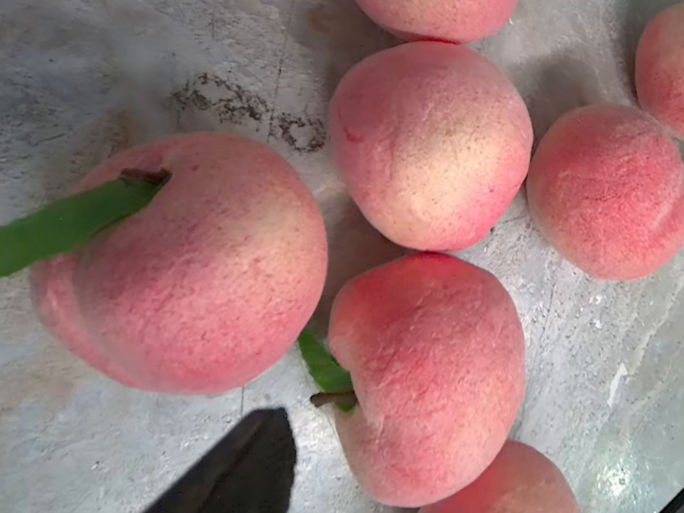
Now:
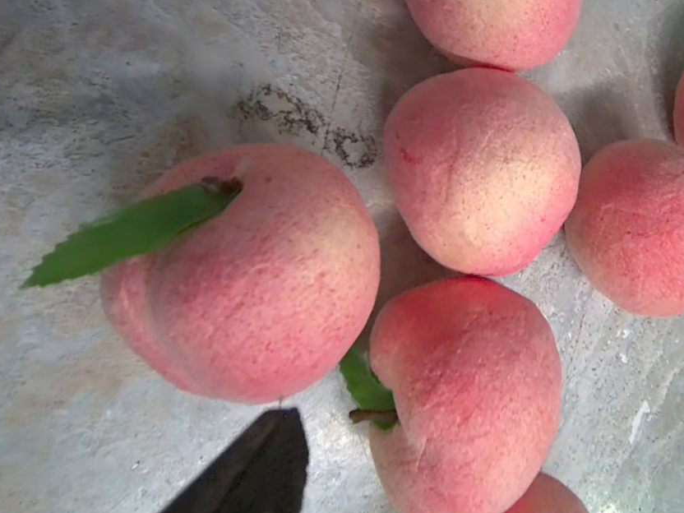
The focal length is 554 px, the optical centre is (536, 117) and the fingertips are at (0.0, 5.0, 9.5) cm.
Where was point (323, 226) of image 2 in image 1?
[255, 211]
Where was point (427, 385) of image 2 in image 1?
[381, 364]
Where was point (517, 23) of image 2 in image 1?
out of view
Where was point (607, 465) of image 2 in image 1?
[586, 430]
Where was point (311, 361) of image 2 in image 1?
[253, 348]
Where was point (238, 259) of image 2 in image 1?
[164, 251]
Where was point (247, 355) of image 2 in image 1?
[183, 346]
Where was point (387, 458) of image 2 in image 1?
[350, 438]
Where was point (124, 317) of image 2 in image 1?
[55, 318]
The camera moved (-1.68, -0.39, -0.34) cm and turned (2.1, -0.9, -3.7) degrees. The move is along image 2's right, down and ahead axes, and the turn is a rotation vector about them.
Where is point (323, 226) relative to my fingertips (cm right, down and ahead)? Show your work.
In image 1: (255, 211)
Lens distortion: small
Corrected for the turn = (255, 211) rotated by (-2.1, 0.9, 3.7) degrees = (258, 213)
Shift in x = 258 - 323 = -65 px
Pixels from centre = 258 - 536 = -278 px
Depth = (focal length * move right - pixels from centre * move ahead) / shift = (554 * (-1.68) - (-278) * (-0.34)) / (-65) = (-930.72 - 94.52) / (-65) = -1025.24 / (-65) = 15.8 cm
Right of the camera ≈ -6.1 cm
Down from the camera ≈ 2.9 cm
Offset = (right, down, depth) - fingertips = (-6.1, 2.9, 15.8) - (0.0, 5.0, 9.5) = (-6.1, -2.1, 6.3) cm
Between the fingers? no
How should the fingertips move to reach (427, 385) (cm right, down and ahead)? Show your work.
In image 1: (381, 364)
Lens distortion: small
Corrected for the turn = (381, 364) rotated by (-2.1, 0.9, 3.7) degrees = (371, 377)
Shift in x = 371 - 427 = -56 px
Pixels from centre = 371 - 536 = -165 px
Depth = (focal length * move right - pixels from centre * move ahead) / shift = (554 * (-1.68) - (-165) * (-0.34)) / (-56) = (-930.72 - 56.1) / (-56) = -986.82 / (-56) = 17.6 cm
Right of the camera ≈ -3.5 cm
Down from the camera ≈ 8.0 cm
Offset = (right, down, depth) - fingertips = (-3.5, 8.0, 17.6) - (0.0, 5.0, 9.5) = (-3.5, 3.0, 8.1) cm
Between the fingers? no
